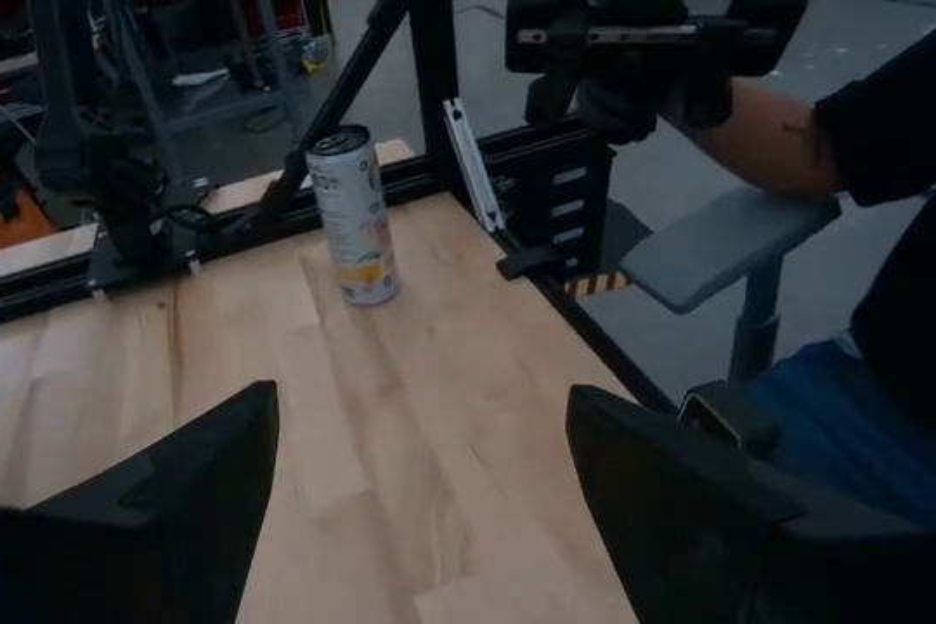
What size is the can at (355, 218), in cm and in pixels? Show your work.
Real size ≈ 15.6 cm
Opposite edges: (335, 131), (375, 303)
Apparent size = √((375 − 335)² + (303 − 131)²) = 177 px
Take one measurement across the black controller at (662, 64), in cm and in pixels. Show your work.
Real size ≈ 16.7 cm
Opposite edges: (507, 64), (777, 64)
Apparent size = 777 − 507 = 270 px
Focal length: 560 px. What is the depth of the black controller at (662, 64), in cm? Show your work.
Distance from the camera = focal length × real size / apparent size = 560 × 16.7 / 270 = 34.6 cm
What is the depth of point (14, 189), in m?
2.167
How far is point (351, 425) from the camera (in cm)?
43.0
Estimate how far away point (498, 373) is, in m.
0.447
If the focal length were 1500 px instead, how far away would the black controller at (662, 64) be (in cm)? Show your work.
Distance from the camera = focal length × real size / apparent size = 1500 × 16.7 / 270 = 92.8 cm
